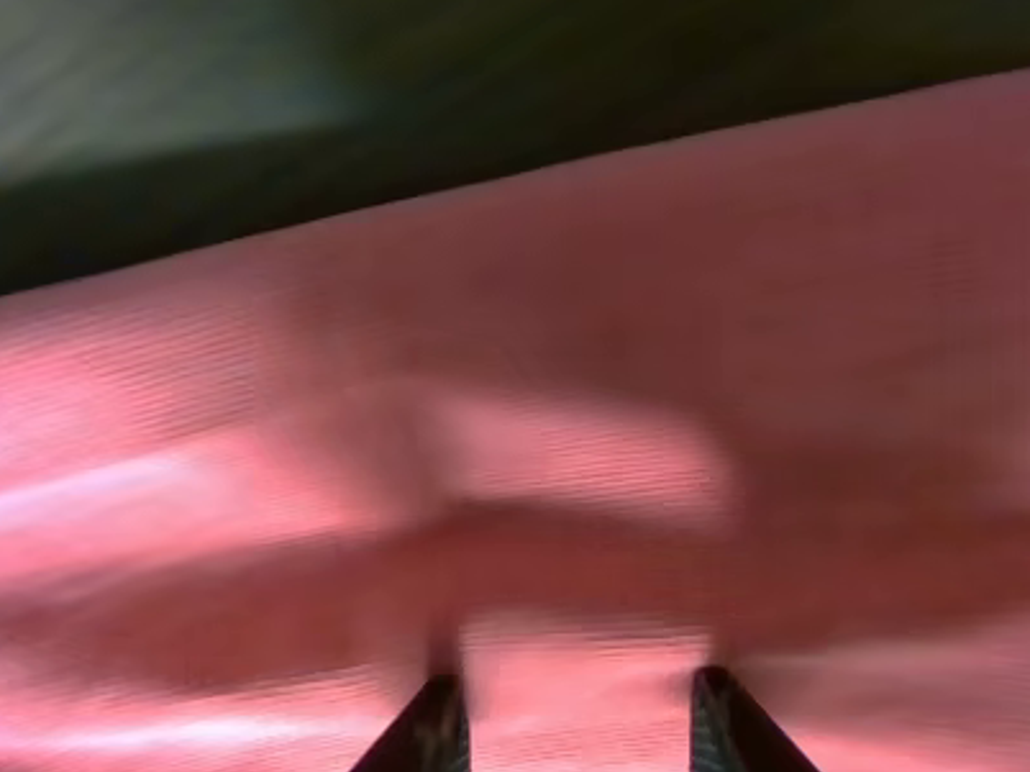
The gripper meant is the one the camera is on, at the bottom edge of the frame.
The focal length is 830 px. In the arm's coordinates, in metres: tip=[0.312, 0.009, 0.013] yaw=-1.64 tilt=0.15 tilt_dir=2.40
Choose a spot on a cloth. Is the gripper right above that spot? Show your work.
Cloth: pixel (869, 398)
Going straight down, the gripper lands at: (581, 665)
Gap right in the image ≈ 0.031 m
Gap up in the image ≈ 0.035 m
Image right, in the arm's axes = (cos(yaw), sin(yaw)) = (cos(-1.64), sin(-1.64)) = (-0.069, -0.998)
Image up, in the arm's axes = (-sin(yaw), cos(yaw)) = (0.998, -0.069)
Move = gap right · image right + gap up · image up = 0.031 · (-0.069, -0.998) + 0.035 · (0.998, -0.069) = (0.033, -0.033) m
Goal = tip + move = (0.312, 0.009) + (0.033, -0.033) = (0.345, -0.024) m
Length of the move = √(0.033² + (-0.033)²) = 0.047 m
Lined up (within 0.02 m)? 0.047 ≥ 0.02, so no
